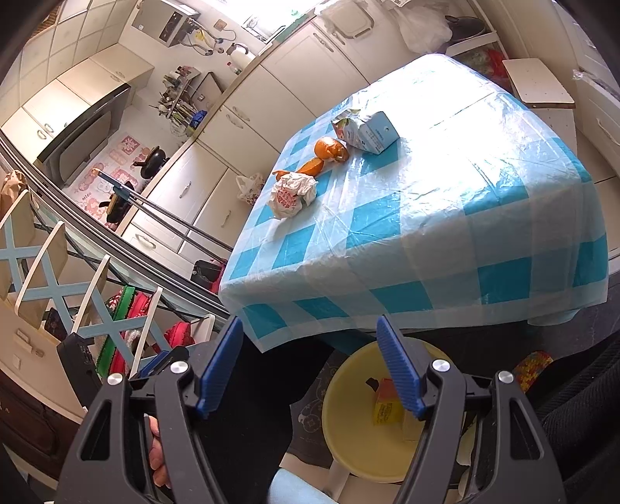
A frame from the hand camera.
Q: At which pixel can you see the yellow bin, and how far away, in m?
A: 348,406, 0.35 m
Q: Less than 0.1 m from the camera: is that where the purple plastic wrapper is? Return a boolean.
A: purple plastic wrapper not visible
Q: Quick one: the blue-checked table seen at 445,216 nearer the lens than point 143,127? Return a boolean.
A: true
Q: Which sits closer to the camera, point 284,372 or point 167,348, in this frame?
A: point 284,372
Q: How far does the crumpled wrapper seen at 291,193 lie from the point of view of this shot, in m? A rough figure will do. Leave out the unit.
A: 0.32
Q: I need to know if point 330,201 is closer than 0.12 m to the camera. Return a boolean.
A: false
